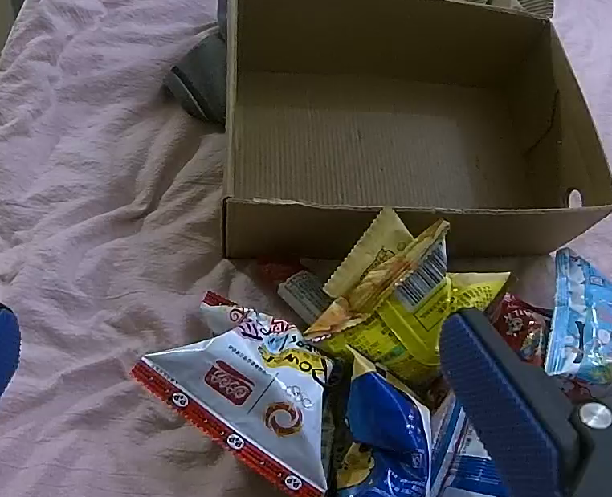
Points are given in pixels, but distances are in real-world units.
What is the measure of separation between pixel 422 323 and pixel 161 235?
0.627 feet

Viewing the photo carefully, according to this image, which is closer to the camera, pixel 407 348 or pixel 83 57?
pixel 407 348

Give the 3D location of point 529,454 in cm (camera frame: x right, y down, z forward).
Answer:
(4.0, 3.7, 7.5)

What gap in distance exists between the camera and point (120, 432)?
24.5 cm

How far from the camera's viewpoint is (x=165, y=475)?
0.233 meters

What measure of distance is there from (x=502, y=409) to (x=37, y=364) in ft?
0.831

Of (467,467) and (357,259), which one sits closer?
(467,467)

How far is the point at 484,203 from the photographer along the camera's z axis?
400 millimetres

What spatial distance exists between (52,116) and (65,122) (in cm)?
1.3

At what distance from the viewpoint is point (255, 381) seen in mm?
212

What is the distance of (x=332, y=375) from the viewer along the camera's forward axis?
0.233 metres

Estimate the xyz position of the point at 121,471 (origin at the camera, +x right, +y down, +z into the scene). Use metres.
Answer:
(-0.090, 0.121, 0.229)

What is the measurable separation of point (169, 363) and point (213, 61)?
321mm

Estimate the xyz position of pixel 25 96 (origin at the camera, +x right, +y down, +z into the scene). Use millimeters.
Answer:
(-246, -129, 371)

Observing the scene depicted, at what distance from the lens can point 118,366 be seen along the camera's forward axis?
26.9cm

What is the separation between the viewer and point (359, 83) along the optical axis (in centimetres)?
42.6

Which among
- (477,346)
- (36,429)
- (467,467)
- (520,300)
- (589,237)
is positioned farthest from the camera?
(589,237)

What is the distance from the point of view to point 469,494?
201 mm

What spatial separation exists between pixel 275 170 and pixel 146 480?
0.246m

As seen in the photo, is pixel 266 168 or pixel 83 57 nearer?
pixel 266 168

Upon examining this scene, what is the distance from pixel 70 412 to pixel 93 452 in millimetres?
28

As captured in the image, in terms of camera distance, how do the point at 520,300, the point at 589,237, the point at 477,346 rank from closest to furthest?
1. the point at 477,346
2. the point at 520,300
3. the point at 589,237

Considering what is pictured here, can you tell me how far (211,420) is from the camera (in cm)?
21.1
